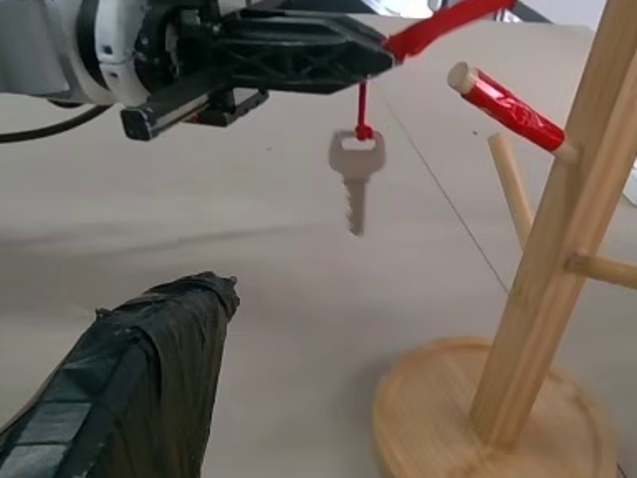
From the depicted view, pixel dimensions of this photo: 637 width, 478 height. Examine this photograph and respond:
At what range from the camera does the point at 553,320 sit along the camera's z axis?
26.3 cm

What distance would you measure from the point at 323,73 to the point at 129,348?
21.9 cm

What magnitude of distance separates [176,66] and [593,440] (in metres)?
0.271

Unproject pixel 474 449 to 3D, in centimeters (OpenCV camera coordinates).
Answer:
(7.6, 10.3, 31.3)

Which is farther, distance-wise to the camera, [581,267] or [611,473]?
[611,473]

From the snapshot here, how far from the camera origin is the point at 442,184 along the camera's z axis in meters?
0.532

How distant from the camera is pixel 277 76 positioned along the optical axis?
0.925 ft

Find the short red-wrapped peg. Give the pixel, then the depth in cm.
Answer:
(508, 108), 20.4 cm

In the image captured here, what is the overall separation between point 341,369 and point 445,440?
73 mm

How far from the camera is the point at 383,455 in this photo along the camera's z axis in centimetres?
30.8

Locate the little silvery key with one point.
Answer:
(354, 157)

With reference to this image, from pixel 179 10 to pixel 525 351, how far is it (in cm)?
20.6

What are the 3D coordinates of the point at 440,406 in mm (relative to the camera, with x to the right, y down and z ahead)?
(63, 87, 333)

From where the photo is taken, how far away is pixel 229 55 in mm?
282

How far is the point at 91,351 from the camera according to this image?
0.073 meters

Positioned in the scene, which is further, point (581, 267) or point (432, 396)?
point (432, 396)

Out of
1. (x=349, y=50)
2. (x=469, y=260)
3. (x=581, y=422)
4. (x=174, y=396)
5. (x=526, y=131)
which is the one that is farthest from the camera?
(x=469, y=260)

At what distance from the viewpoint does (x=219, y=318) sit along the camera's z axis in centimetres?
9.9

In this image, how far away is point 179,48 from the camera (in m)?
0.288
